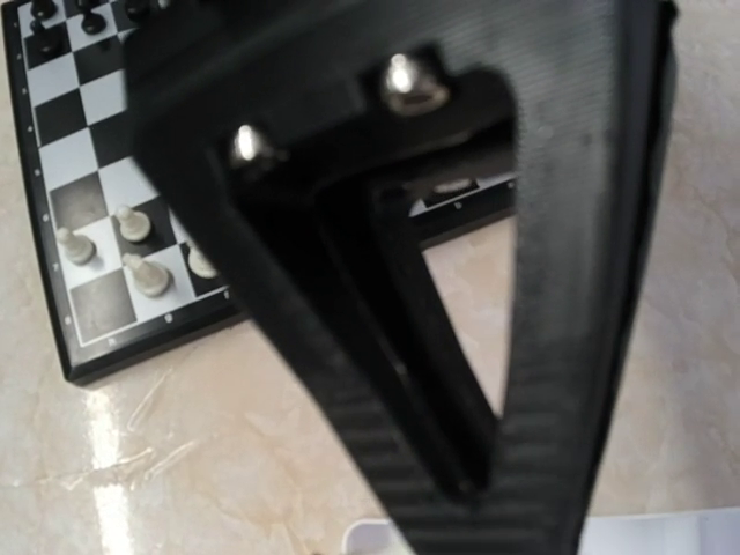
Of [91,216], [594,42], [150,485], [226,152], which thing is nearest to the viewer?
[594,42]

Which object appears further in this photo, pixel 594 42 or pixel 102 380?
pixel 102 380

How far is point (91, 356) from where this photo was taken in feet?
0.912

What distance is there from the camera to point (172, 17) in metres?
0.067

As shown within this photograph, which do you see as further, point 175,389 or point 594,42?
point 175,389

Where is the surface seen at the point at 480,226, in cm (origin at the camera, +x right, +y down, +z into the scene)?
(6.2, -2.8, 31.4)

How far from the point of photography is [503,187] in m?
0.309

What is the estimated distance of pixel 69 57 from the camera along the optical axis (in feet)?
1.117

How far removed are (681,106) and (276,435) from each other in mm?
320

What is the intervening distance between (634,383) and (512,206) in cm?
11.4

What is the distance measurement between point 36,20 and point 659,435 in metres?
0.460

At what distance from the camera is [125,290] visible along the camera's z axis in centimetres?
28.9

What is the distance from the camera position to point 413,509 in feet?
0.232

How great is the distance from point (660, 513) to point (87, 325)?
12.07 inches

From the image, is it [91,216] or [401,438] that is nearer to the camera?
[401,438]

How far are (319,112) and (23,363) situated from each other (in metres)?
0.300

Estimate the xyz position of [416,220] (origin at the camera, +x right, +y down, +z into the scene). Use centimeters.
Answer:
(2.7, -3.0, 30.3)

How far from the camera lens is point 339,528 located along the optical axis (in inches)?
10.55

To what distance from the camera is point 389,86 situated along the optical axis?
5.6 centimetres

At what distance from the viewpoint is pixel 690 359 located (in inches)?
11.61

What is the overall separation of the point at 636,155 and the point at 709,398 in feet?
0.973

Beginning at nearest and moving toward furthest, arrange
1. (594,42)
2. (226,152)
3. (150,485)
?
(594,42) → (226,152) → (150,485)

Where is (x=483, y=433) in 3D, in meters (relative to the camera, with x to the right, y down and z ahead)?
(0.018, 0.023, 0.086)
